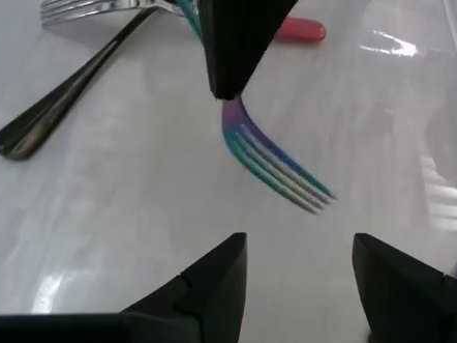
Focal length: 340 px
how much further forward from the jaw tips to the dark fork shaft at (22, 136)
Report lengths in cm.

8.2

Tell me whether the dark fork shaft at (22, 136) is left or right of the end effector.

left

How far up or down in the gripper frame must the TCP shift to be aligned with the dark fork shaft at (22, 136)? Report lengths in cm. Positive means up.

2.1

